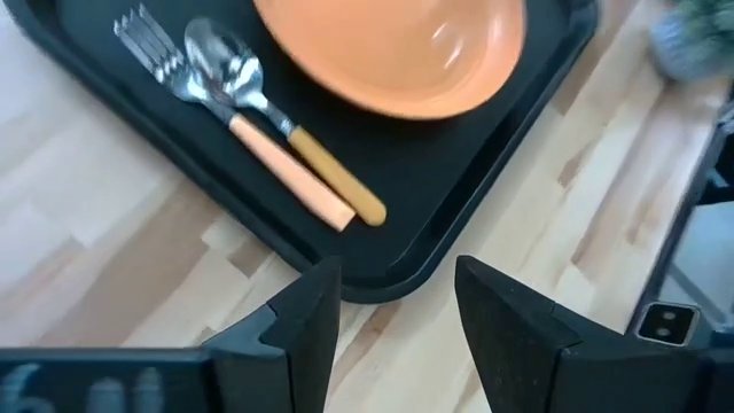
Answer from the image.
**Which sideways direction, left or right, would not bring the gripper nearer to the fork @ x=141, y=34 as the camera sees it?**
right

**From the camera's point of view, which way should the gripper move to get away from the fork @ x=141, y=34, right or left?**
right

